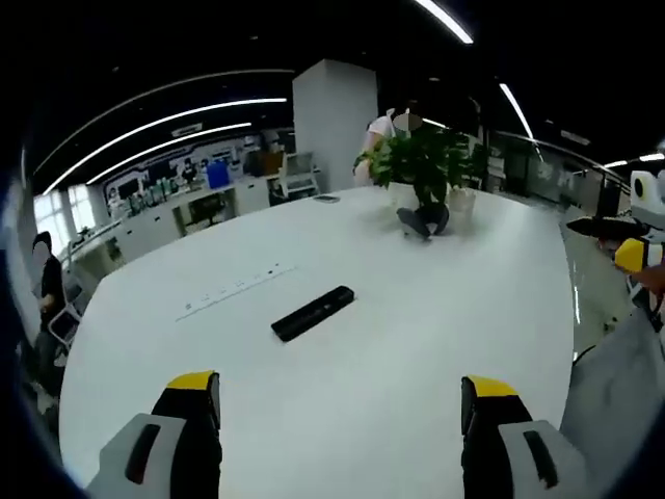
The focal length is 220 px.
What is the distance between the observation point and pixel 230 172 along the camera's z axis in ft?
8.240

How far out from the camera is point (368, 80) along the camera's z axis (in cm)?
228.5

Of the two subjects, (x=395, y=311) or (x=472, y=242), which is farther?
(x=472, y=242)

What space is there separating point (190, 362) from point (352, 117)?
3.080 metres

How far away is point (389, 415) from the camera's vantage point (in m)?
0.200

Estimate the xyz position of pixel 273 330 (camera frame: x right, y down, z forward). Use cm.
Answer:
(-10.4, 9.5, 31.0)

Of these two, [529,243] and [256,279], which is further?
[529,243]

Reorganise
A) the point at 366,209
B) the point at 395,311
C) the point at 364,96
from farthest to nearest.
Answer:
the point at 364,96 > the point at 366,209 > the point at 395,311

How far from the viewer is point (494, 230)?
639mm

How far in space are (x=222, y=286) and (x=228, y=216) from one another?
280.5 cm

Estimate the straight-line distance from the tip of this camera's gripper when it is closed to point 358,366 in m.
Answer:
0.162

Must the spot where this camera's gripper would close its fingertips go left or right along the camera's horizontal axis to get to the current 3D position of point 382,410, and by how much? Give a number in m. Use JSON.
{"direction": "right", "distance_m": 0.047}

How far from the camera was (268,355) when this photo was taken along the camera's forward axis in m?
0.282

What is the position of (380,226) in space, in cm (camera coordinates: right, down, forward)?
(11.9, -12.8, 68.2)

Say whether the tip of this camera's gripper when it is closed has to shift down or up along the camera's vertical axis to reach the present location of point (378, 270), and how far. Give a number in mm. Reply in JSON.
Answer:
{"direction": "up", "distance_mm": 42}

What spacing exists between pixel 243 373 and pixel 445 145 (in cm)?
76.7

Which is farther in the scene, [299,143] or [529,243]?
[299,143]

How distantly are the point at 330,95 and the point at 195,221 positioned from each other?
2.632m

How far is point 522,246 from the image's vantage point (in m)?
0.522

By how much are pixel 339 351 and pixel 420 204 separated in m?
0.543

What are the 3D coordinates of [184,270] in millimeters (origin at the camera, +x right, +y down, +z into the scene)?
(-451, 12, 506)

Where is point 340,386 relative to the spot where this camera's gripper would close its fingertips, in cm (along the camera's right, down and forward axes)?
(-0.1, 9.4, 11.5)

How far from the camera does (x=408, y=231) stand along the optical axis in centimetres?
58.3

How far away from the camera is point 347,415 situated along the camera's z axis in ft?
0.671

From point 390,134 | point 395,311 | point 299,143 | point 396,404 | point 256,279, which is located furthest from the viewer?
point 299,143

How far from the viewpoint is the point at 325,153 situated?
2.704 metres

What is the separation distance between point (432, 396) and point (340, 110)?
303.8 centimetres
